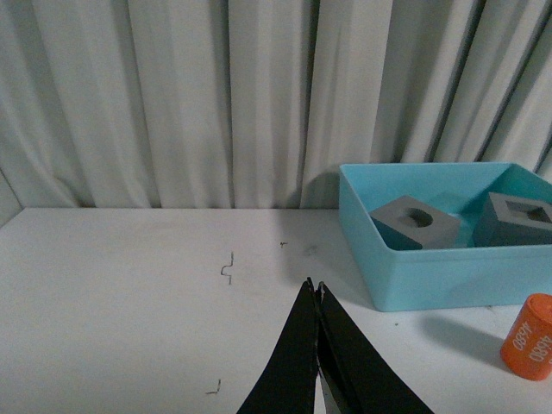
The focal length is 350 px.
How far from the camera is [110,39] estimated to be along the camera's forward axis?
0.477 metres

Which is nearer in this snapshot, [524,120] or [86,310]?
[86,310]

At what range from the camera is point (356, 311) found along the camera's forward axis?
43.5cm

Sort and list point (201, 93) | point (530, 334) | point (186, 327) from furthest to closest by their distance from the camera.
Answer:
point (201, 93)
point (186, 327)
point (530, 334)

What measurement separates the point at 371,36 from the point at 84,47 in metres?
0.396

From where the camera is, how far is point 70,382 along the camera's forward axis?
1.146 ft

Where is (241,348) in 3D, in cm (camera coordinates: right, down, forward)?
(-3.8, 15.4, 38.6)

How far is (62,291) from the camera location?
1.498 ft

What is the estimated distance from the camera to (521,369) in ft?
1.170

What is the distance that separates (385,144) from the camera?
0.588 metres

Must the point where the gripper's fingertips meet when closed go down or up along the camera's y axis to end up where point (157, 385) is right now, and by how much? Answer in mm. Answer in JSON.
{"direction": "down", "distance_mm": 155}

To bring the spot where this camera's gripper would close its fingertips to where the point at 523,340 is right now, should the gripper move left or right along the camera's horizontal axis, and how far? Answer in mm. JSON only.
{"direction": "right", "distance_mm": 243}

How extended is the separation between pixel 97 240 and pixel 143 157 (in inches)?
6.10

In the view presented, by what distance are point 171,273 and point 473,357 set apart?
1.288 feet

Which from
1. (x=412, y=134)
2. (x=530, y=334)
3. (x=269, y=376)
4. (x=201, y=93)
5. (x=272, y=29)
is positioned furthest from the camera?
(x=412, y=134)

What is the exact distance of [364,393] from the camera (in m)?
0.061

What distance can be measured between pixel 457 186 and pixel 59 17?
2.166ft

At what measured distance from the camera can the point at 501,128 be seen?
0.574 metres

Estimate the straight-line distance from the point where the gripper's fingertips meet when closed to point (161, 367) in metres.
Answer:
0.327

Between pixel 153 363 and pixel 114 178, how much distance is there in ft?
1.141

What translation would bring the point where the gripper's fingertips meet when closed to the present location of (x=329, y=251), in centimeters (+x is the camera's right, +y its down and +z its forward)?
(7.5, 4.0, 43.5)

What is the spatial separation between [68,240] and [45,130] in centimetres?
18.4

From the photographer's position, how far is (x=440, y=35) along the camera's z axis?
1.598 feet

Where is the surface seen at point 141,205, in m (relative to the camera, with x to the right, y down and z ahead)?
(-0.246, -0.011, 0.628)

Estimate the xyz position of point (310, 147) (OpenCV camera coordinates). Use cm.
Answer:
(5.6, -10.5, 56.0)

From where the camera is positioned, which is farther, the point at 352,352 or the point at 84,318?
the point at 84,318

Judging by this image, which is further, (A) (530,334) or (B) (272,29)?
(B) (272,29)
